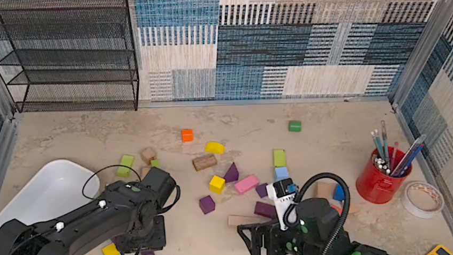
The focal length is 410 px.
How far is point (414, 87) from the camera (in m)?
1.19
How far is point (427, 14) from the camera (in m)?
1.05
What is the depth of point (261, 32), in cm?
109.1
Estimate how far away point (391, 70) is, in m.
1.20
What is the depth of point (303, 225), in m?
0.68
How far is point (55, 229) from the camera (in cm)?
52.6
